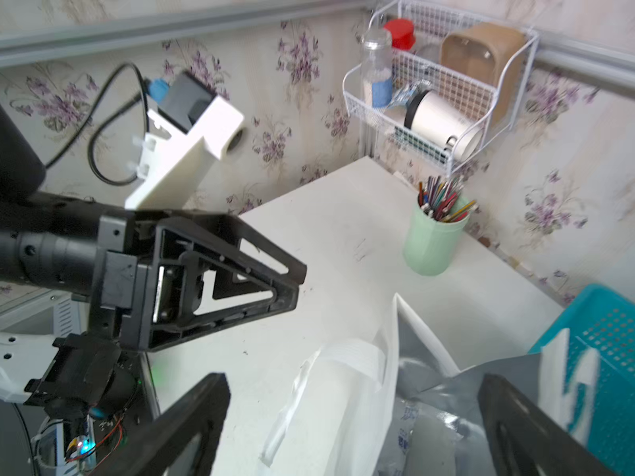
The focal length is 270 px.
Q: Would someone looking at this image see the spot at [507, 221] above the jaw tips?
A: Yes.
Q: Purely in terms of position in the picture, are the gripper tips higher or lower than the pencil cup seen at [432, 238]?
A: Lower.
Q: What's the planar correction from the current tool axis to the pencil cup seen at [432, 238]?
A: 155 mm to the right and 144 mm down.
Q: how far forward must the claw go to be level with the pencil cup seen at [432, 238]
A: 394 mm.
